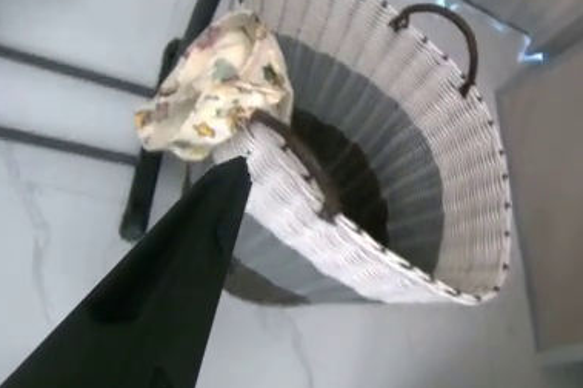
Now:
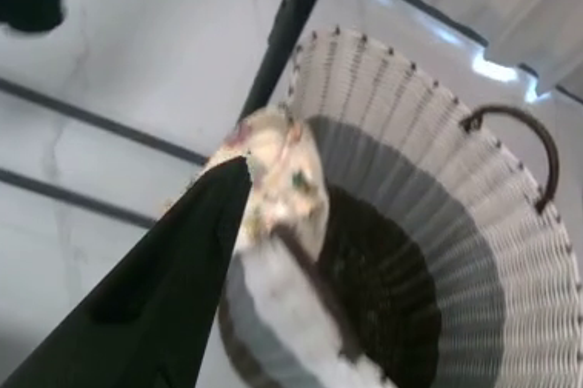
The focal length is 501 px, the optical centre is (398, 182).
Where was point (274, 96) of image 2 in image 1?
[219, 11]
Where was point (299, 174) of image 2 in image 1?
[269, 67]
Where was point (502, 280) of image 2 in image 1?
[437, 161]
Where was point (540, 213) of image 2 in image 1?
[465, 96]
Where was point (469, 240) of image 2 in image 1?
[405, 132]
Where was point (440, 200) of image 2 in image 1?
[375, 100]
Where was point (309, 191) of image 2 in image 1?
[278, 83]
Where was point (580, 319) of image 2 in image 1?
[504, 176]
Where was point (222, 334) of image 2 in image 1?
hidden
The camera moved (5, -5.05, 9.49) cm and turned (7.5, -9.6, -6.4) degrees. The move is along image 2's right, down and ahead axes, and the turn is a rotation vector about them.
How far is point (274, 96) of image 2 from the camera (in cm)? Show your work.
In image 1: (219, 11)
Lens distortion: small
Without the rotation = (219, 11) rotated by (-7.5, 9.6, 6.4) degrees = (328, 74)
Parallax in x = 328 - 274 = 54 px
Pixels from centre = 328 - 398 = -70 px
Depth = (focal length × move right - pixels from centre × move ahead) / parallax = (501 × 5 - (-70) × 9.49) / 54 = (2505 - (-664.3)) / 54 = 3169.3 / 54 = 58.7 cm
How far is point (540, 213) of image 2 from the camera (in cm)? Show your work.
In image 1: (465, 96)
Lens distortion: small
Without the rotation = (465, 96) rotated by (-7.5, 9.6, 6.4) degrees = (558, 173)
Parallax in y = 173 - 213 = -40 px
Pixels from centre = 173 - 182 = -9 px
Depth = (focal length × move down - pixels from centre × move ahead) / parallax = (501 × (-5.05) - (-9) × 9.49) / (-40) = (-2530.05 - (-85.41)) / (-40) = -2444.64 / (-40) = 61.1 cm
